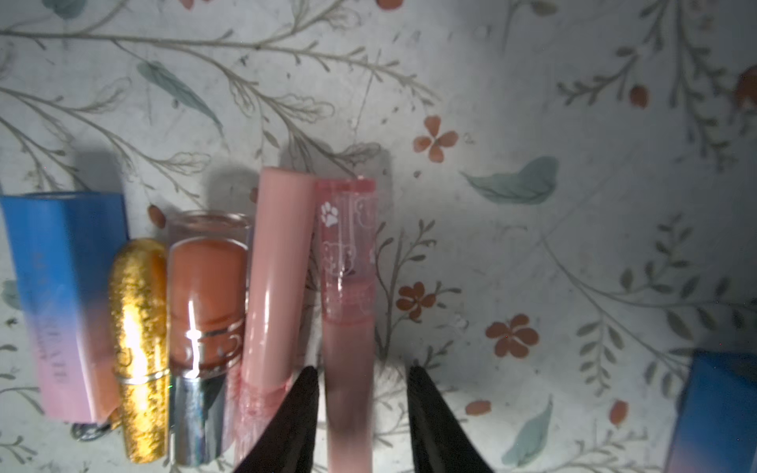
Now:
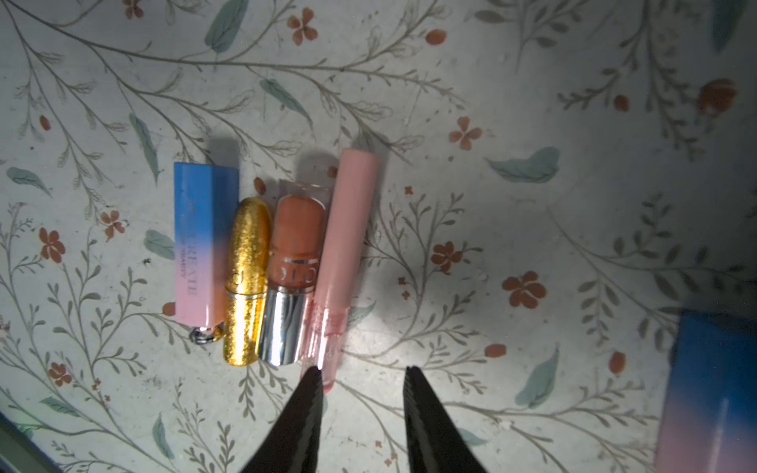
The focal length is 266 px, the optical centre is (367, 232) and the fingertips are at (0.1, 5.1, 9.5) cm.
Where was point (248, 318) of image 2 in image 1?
[153, 402]
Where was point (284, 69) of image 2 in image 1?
[172, 46]
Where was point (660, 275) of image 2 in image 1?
[673, 312]
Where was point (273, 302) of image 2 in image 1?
[178, 390]
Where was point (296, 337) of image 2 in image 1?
[220, 427]
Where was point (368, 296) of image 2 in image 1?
[318, 352]
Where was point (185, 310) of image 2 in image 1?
[56, 402]
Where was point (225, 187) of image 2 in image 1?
[103, 222]
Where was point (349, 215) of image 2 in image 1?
[278, 261]
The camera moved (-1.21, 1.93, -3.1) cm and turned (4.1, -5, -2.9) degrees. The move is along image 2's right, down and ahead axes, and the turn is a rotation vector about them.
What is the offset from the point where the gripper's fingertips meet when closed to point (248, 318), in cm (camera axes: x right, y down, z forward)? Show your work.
Same point in image 1: (153, 402)
Lens distortion: small
Without the rotation = (153, 402) rotated by (-4.1, 5, 2.9) degrees = (172, 407)
Shift in y = 407 - 318 = 89 px
Pixels from centre = 407 - 232 = 175 px
Depth = (focal length * move down - pixels from centre * move ahead) / shift = (266 * 1.93 - 175 * (-3.1)) / 89 = (513.38 - (-542.5)) / 89 = 1055.88 / 89 = 11.9 cm
Right of the camera: about -5.3 cm
Down from the camera: about 3.6 cm
Offset = (right, down, depth) - fingertips = (-5.3, 3.6, 11.9) - (0.1, 5.1, 9.5) = (-5.4, -1.5, 2.4) cm
Would closing now pinch that exact spot? no
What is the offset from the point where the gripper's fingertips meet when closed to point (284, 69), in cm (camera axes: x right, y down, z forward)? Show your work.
Same point in image 1: (172, 46)
Lens distortion: small
Without the rotation = (172, 46) rotated by (-4.1, 5, 2.9) degrees = (221, 74)
Shift in x = 221 - 284 = -63 px
Pixels from centre = 221 - 367 = -146 px
Depth = (focal length * move right - pixels from centre * move ahead) / shift = (266 * (-1.21) - (-146) * (-3.1)) / (-63) = (-321.86 - 452.6) / (-63) = -774.46 / (-63) = 12.3 cm
Right of the camera: about -3.8 cm
Down from the camera: about -7.0 cm
Offset = (right, down, depth) - fingertips = (-3.8, -7.0, 12.3) - (0.1, 5.1, 9.5) = (-3.9, -12.1, 2.8) cm
Would closing now pinch that exact spot? no
